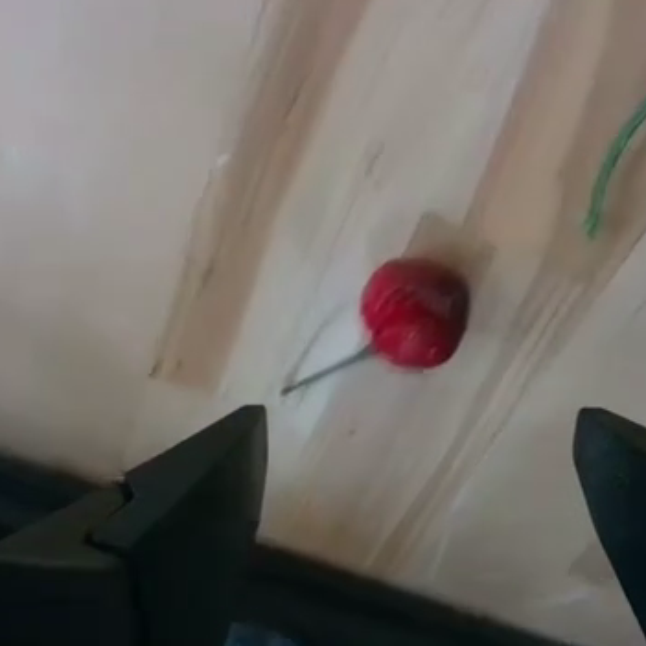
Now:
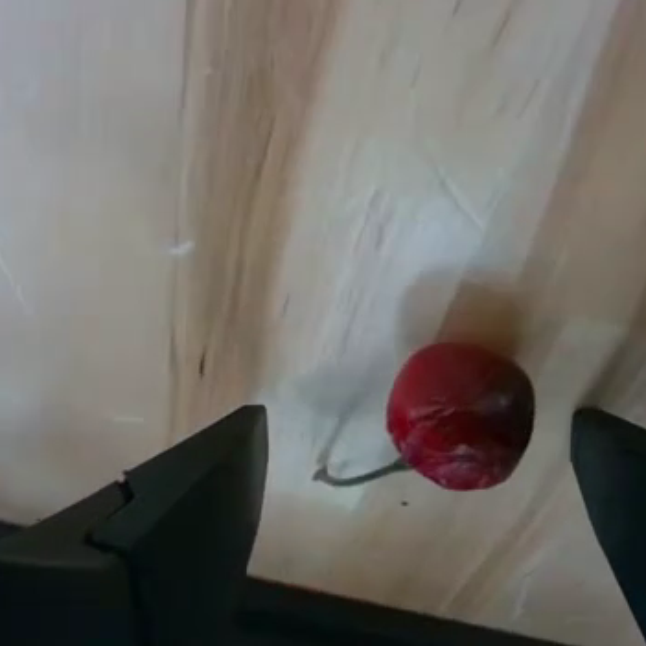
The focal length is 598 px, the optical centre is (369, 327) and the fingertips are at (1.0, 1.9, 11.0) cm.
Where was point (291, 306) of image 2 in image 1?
[294, 221]
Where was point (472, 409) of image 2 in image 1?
[424, 303]
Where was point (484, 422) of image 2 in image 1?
[434, 309]
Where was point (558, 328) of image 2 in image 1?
[491, 257]
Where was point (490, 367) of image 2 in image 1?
[440, 275]
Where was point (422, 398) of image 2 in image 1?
[388, 287]
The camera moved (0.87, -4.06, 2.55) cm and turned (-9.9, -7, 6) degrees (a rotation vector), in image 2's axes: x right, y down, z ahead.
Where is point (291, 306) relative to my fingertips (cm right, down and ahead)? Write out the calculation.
In image 1: (294, 221)
Lens distortion: small
With the camera's turn undone = (294, 221) rotated by (9.9, 7, -6) degrees = (349, 117)
Disparity in y = 117 - 306 = -189 px
Pixels from centre = 117 - 327 = -210 px
Depth = (focal length * move down - pixels from centre * move ahead) / disparity = (598 * (-4.06) - (-210) * 2.55) / (-189) = (-2427.88 - (-535.5)) / (-189) = -1892.38 / (-189) = 10.0 cm
Right of the camera = (x - centre x) * depth / focal length = (291 - 369) * 10.0 / 598 = -1.3 cm
Down from the camera = (y - centre y) * depth / focal length = (306 - 327) * 10.0 / 598 = -0.4 cm
Offset = (right, down, depth) - fingertips = (-1.3, -0.4, 10.0) - (1.0, 1.9, 11.0) = (-2.3, -2.3, -1.0) cm
Between the fingers? no
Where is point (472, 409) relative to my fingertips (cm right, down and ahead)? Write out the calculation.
In image 1: (424, 303)
Lens distortion: small
With the camera's turn undone = (424, 303) rotated by (9.9, 7, -6) degrees = (493, 186)
Disparity in y = 186 - 409 = -223 px
Pixels from centre = 186 - 327 = -141 px
Depth = (focal length * move down - pixels from centre * move ahead) / disparity = (598 * (-4.06) - (-141) * 2.55) / (-223) = (-2427.88 - (-359.55)) / (-223) = -2068.33 / (-223) = 9.3 cm
Right of the camera = (x - centre x) * depth / focal length = (472 - 369) * 9.3 / 598 = 1.6 cm
Down from the camera = (y - centre y) * depth / focal length = (409 - 327) * 9.3 / 598 = 1.3 cm
Offset = (right, down, depth) - fingertips = (1.6, 1.3, 9.3) - (1.0, 1.9, 11.0) = (0.6, -0.6, -1.7) cm
Between the fingers? maybe
